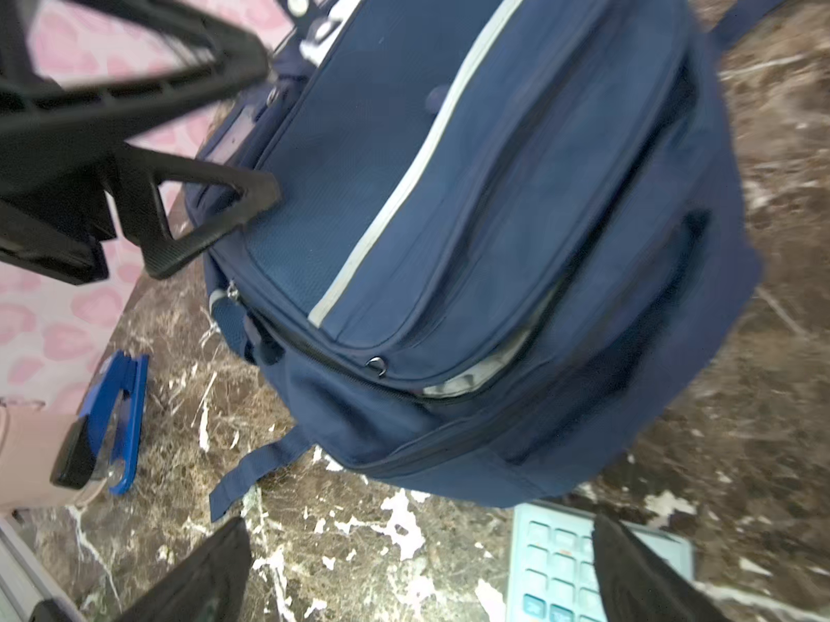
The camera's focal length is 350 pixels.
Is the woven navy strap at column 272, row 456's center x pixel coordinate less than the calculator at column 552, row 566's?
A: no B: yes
B

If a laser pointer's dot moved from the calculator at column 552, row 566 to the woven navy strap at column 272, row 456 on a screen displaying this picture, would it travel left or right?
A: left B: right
A

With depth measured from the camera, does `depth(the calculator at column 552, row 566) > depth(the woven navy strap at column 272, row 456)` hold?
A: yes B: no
B

